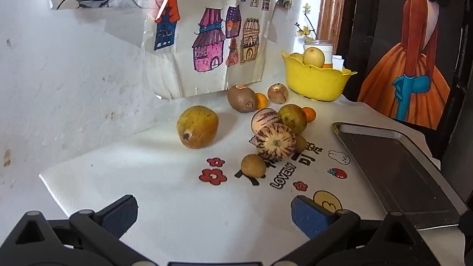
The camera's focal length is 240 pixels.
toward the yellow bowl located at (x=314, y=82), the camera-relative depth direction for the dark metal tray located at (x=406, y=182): farther
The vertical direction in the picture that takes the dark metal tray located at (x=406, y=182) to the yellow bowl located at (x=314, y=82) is up.
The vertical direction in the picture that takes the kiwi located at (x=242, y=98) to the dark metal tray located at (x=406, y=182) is down.
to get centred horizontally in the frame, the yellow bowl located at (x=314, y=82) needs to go left.
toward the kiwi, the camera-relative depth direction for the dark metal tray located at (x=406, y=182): farther
